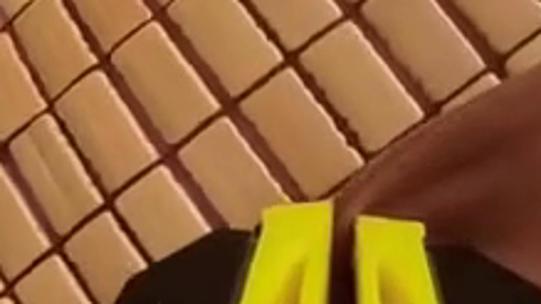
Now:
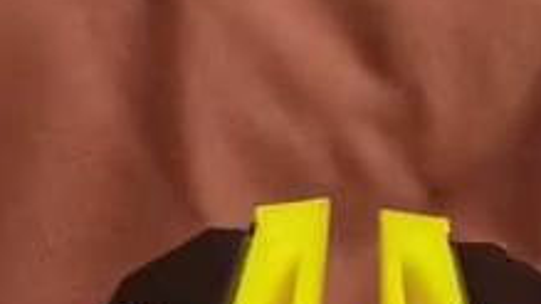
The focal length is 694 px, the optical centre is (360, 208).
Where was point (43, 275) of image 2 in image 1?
out of view
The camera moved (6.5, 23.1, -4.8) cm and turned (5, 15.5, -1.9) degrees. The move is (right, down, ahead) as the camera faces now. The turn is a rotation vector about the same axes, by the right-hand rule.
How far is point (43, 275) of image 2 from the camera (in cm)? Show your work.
Match in image 1: out of view, so can't triangulate
Depth ≈ 23.7 cm
